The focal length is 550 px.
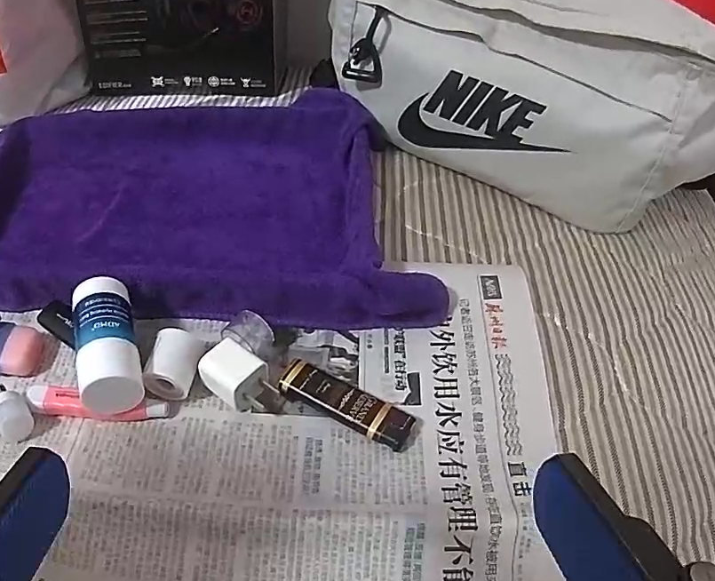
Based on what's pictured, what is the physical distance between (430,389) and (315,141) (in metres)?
0.248

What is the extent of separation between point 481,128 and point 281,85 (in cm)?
25.5

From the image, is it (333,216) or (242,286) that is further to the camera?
(333,216)

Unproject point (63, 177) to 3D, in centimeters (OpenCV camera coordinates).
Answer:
(-26.1, -10.3, 43.1)

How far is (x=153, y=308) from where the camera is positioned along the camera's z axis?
1.085ft

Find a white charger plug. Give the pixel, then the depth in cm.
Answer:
(234,374), 28.6 cm

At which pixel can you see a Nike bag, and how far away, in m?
[541,92], 0.383 m

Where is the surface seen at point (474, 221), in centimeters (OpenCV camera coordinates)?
(9.4, -5.5, 42.8)

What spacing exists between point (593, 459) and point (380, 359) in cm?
14.4

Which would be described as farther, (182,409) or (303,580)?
(182,409)

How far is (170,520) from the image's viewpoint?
245mm

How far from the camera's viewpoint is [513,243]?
1.356 feet

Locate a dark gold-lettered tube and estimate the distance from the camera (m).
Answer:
[350,405], 0.296 m

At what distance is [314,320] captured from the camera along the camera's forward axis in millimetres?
335

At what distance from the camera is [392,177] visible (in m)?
0.462

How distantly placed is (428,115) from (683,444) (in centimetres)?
31.6

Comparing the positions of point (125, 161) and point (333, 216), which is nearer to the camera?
point (333, 216)

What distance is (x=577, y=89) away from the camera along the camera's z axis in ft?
1.219

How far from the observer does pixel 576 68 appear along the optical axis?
0.368 meters

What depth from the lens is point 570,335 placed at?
1.159 ft
